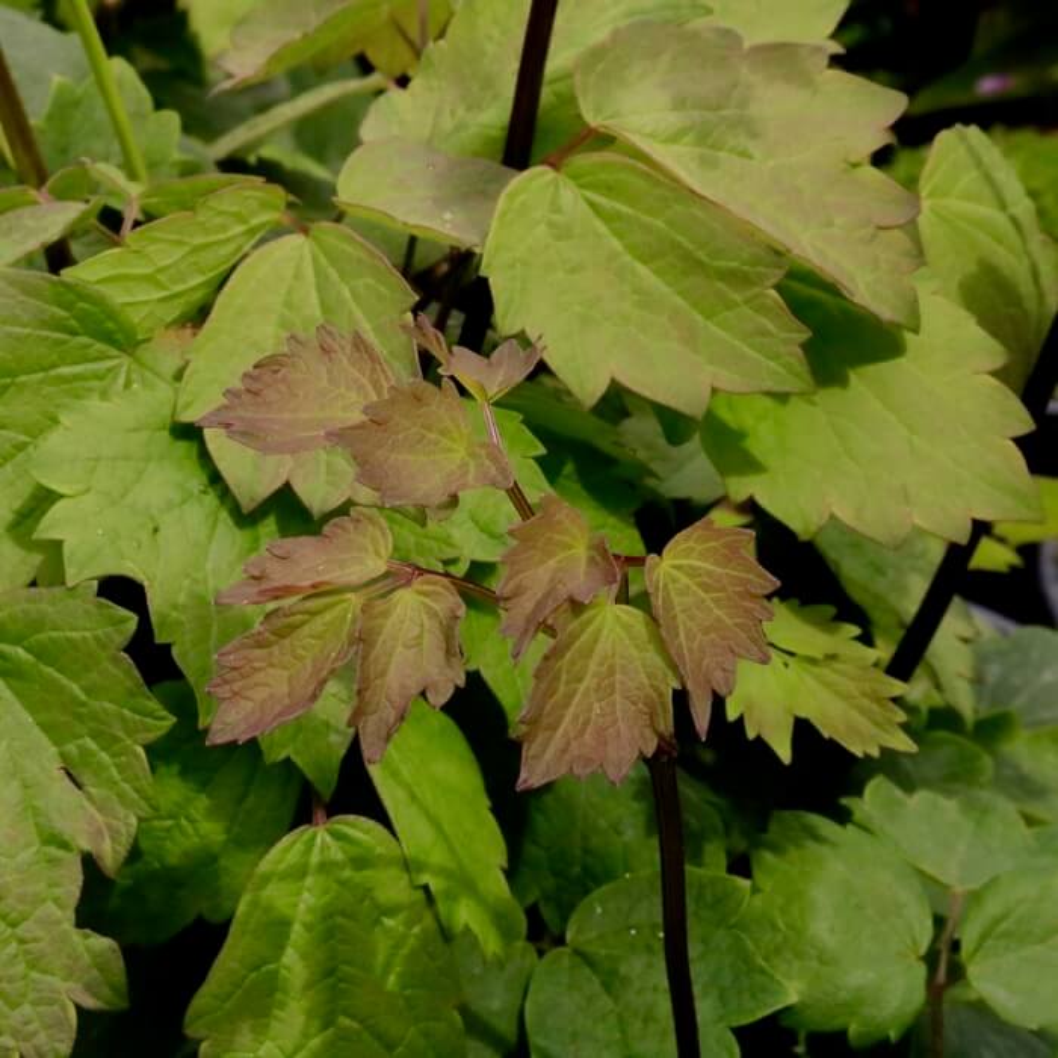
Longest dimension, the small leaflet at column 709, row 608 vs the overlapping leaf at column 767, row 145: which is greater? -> The overlapping leaf.
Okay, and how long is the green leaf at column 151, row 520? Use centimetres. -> Approximately 6.6 centimeters.
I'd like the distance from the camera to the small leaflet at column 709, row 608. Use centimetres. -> Approximately 33.6 centimeters.
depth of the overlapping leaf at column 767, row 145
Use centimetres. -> Approximately 42.4 centimeters.
